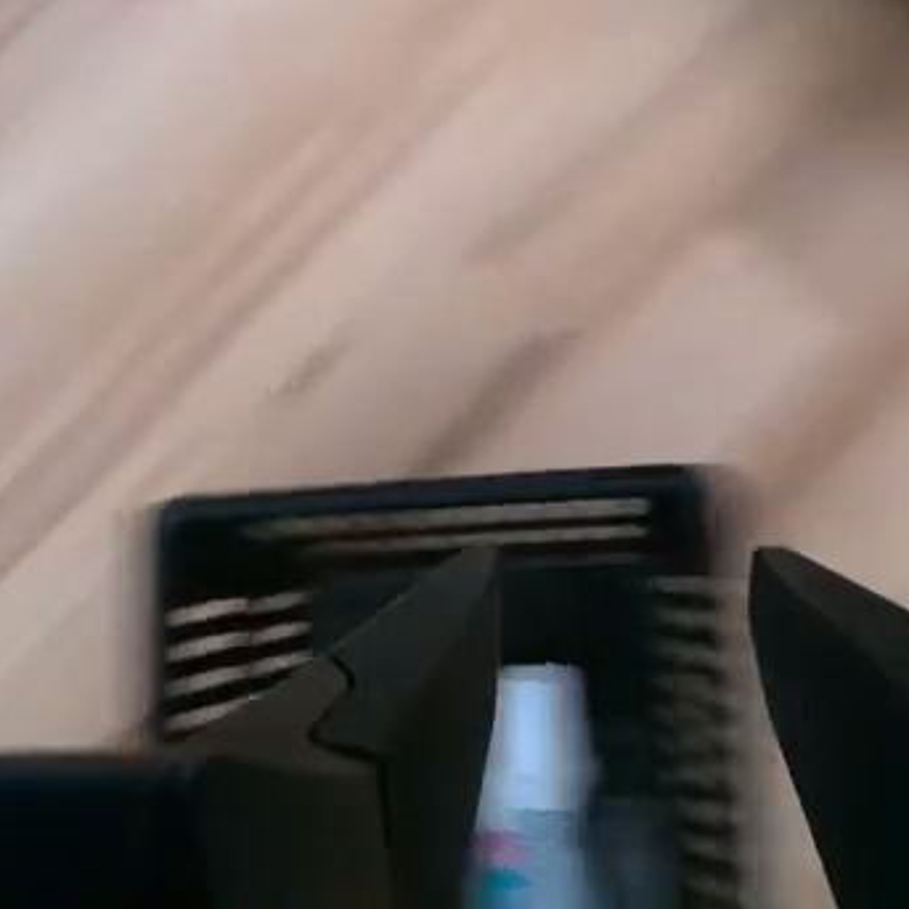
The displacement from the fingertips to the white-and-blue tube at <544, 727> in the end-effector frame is 12 millimetres to the left, 60 millimetres down and 49 millimetres forward.
